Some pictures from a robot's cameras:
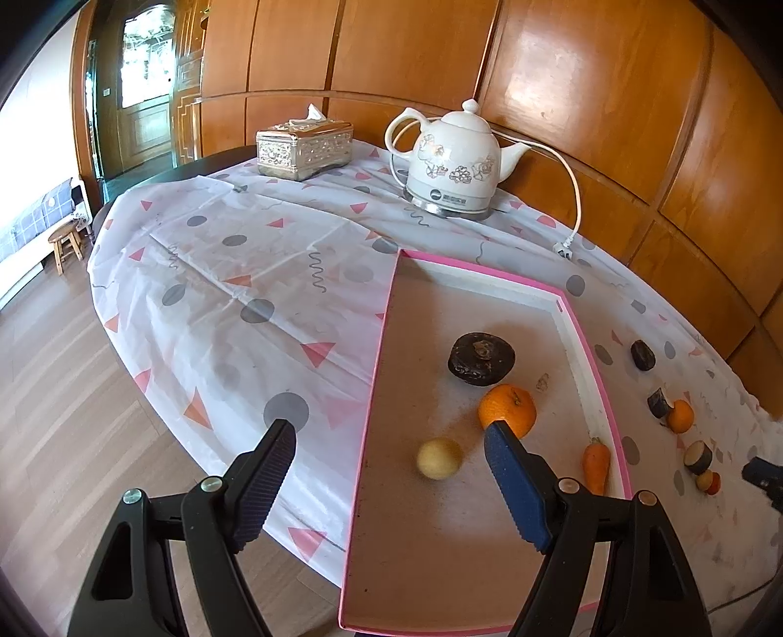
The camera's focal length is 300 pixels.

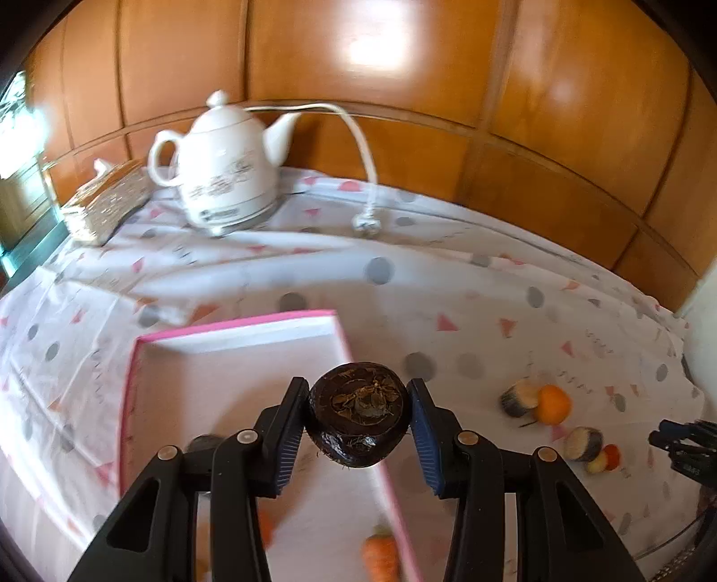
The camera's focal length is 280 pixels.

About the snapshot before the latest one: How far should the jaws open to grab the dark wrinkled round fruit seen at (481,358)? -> 4.7 centimetres wide.
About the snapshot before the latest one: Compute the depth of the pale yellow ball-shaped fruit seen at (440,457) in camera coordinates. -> Roughly 15.3 centimetres.
